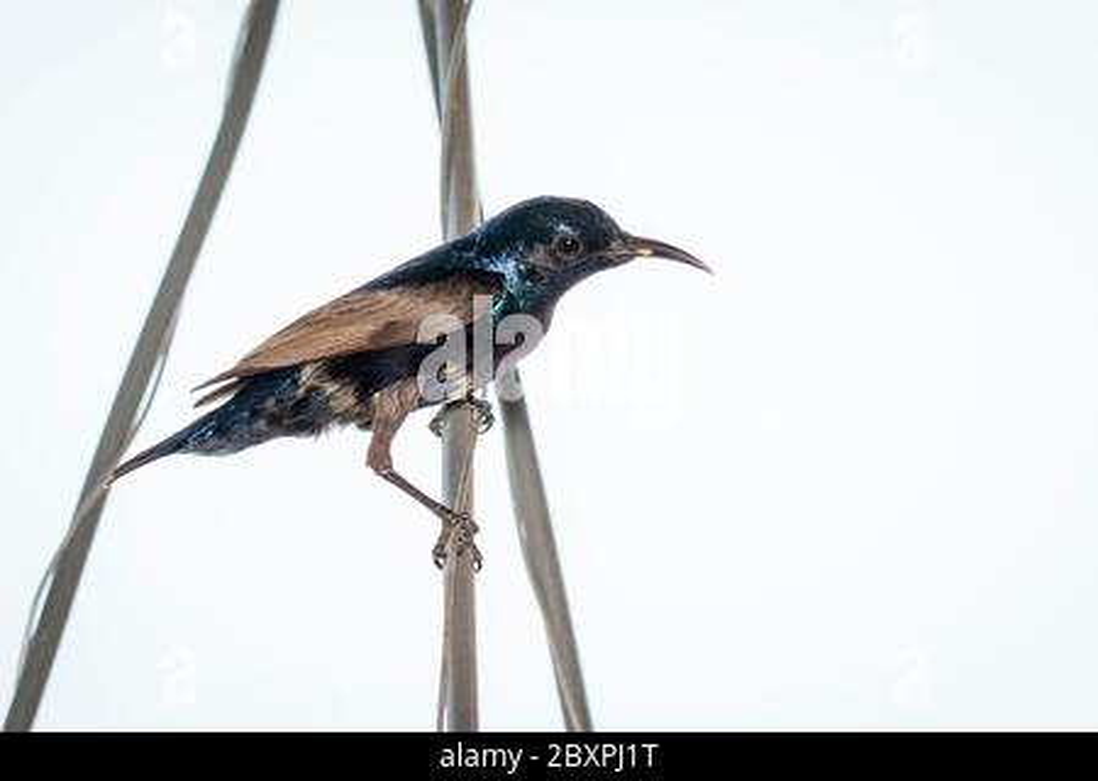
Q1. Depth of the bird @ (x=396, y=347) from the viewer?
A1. About 27.5 cm.

